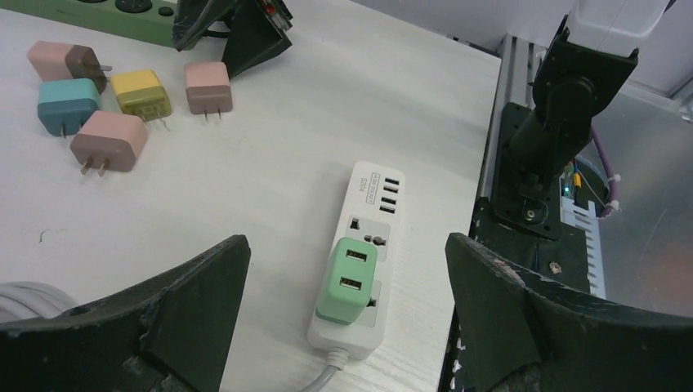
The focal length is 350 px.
Q: Setting something down next to the yellow plug seen at (138, 89) but not between the green plug seen at (347, 285) and the yellow plug seen at (138, 89), which side of the yellow plug seen at (138, 89) should it go, left or right?
A: left
Q: If this image were displayed mirrored, would the green socket strip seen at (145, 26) show up on the right or left half?
A: right
Q: Sweeping your gaze down the frame from its upper edge, which would you notice first, the green plug seen at (347, 285) or the green socket strip?
A: the green socket strip
Q: For a grab at the centre of this view, which way should the robot correct to get the green socket strip, right or left?
A: left
Q: With depth measured from the camera, does `depth(the green plug seen at (347, 285)) > depth(the green socket strip)` hold?
A: no
Q: Going to the yellow plug seen at (138, 89) after the green plug seen at (347, 285), would the gripper head right or left?
A: left
